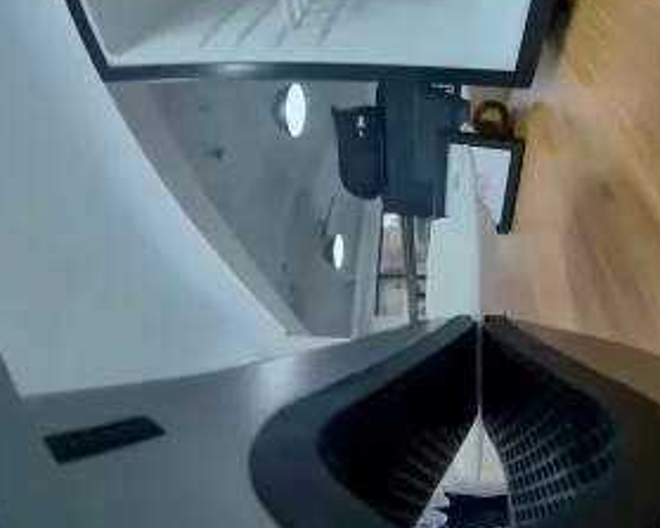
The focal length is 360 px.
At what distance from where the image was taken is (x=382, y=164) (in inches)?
44.98

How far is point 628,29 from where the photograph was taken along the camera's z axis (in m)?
0.134

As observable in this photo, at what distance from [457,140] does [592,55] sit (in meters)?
0.223

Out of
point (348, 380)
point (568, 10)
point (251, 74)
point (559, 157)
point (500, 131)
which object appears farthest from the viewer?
point (500, 131)

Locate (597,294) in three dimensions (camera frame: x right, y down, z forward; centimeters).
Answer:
(19.6, 3.7, 22.8)

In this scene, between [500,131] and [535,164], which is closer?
[535,164]

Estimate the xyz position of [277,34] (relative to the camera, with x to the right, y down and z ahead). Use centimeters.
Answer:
(-6.4, -20.9, 31.1)

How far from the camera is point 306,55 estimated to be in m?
0.292

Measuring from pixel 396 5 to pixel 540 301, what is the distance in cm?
37.3

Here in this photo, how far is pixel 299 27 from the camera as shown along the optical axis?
0.312 m

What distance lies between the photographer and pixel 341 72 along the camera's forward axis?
29.5 cm

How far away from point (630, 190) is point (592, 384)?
0.178m

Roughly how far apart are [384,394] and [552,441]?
1.64 inches

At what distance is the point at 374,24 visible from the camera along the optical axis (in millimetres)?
298

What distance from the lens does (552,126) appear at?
11.13 inches

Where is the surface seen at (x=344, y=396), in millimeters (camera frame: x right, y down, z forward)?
(2, 27, 78)

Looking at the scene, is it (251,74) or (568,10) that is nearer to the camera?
(568,10)

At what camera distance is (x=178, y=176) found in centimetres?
198.0

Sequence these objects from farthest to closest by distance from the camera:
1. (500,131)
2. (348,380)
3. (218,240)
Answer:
(218,240) → (500,131) → (348,380)

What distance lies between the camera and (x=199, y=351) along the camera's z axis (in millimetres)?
3802

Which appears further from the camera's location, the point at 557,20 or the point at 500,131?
the point at 500,131

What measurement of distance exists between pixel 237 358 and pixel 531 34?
382.3 cm

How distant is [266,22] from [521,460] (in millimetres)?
394
